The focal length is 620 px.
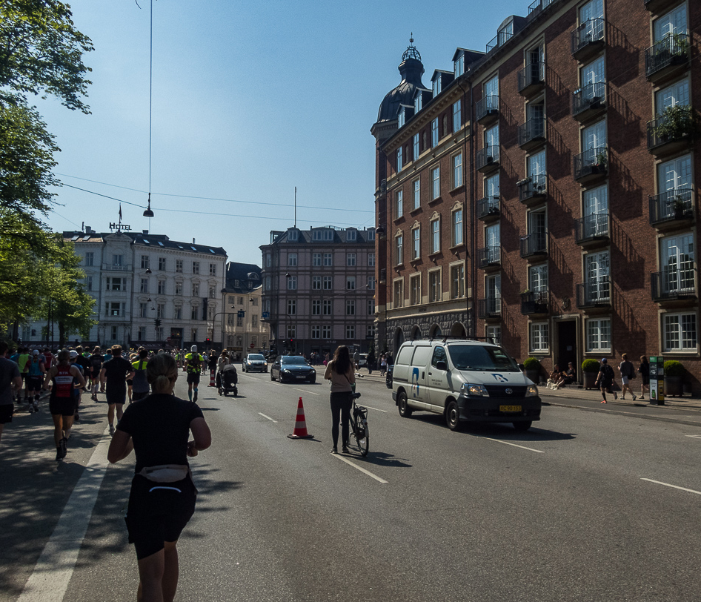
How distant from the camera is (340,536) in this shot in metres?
5.46

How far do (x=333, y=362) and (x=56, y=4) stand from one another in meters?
13.9

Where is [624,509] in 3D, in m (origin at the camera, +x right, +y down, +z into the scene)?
(2.79, 2.13, 6.37)

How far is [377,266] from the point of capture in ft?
176

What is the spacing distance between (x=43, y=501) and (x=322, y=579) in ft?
13.5

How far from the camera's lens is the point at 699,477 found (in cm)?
820

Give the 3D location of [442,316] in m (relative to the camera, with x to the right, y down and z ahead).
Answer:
(6.11, 1.06, 41.35)

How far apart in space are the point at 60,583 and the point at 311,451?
6.17 m

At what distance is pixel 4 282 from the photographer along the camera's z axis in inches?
1259

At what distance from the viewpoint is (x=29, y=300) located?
33.6 metres

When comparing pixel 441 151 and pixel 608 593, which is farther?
pixel 441 151

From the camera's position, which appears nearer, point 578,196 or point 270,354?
point 578,196

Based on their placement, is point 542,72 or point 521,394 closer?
point 521,394

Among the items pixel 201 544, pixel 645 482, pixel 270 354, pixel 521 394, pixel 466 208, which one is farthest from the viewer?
pixel 270 354

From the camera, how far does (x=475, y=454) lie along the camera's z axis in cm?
1002

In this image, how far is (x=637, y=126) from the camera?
26147 mm

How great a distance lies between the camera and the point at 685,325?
77.8ft

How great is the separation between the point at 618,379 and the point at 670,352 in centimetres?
340

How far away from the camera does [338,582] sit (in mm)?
4355

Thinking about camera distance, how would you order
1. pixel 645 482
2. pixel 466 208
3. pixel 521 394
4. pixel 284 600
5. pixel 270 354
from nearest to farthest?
pixel 284 600, pixel 645 482, pixel 521 394, pixel 466 208, pixel 270 354

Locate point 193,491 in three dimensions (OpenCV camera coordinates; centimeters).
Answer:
(-92, 112, 363)

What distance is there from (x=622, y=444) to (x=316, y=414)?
7943mm

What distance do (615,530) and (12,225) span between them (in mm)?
23333
